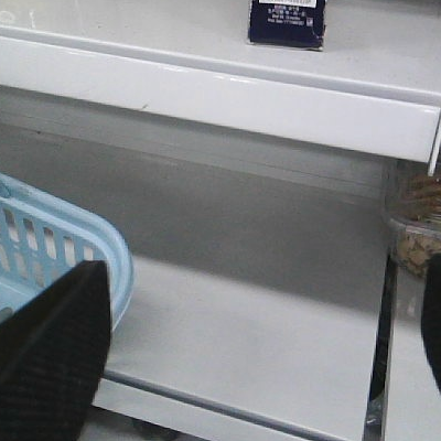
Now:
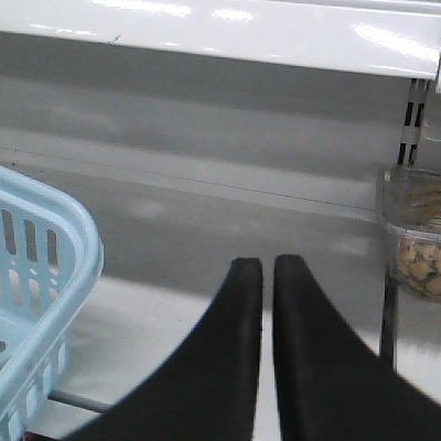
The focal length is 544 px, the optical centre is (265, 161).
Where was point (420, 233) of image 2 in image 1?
[419, 228]
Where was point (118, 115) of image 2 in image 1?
hidden
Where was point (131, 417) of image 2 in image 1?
on the gripper
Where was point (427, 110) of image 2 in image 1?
hidden
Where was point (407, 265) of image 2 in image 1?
[406, 251]
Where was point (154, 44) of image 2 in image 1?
[178, 113]
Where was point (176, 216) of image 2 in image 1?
[194, 190]
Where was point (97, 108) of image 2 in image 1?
hidden
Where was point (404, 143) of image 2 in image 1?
hidden
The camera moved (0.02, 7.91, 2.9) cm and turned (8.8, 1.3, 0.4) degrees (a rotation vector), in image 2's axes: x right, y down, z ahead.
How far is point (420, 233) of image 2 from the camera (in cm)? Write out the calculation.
Match in image 1: (419, 228)
Lens distortion: small
Corrected for the turn = (419, 228) rotated by (-8.8, -1.3, -0.4) degrees = (411, 313)
Disparity in y = 313 − 233 = 80 px
Pixels from centre = 313 − 161 = 152 px
Depth = (focal length × move down − pixels from centre × move ahead) / disparity = (544 × 7.91 − 152 × 2.9) / 80 = (4303.04 − 440.8) / 80 = 3862.24 / 80 = 48.3 cm
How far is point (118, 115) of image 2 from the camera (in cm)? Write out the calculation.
Match in image 1: hidden, so can't triangulate
Depth ≈ 71.2 cm
